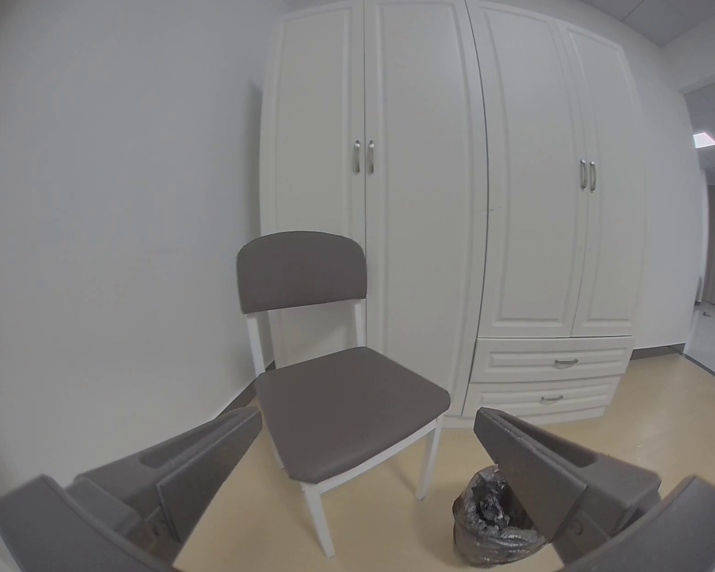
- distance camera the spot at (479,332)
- Maybe 30.1 inches.
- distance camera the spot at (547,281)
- Maybe 26.9 inches.
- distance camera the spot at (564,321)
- Maybe 27.2 inches.
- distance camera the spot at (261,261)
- Maybe 22.5 inches.
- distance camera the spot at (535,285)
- Maybe 27.3 inches.
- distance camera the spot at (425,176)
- Maybe 27.5 inches.
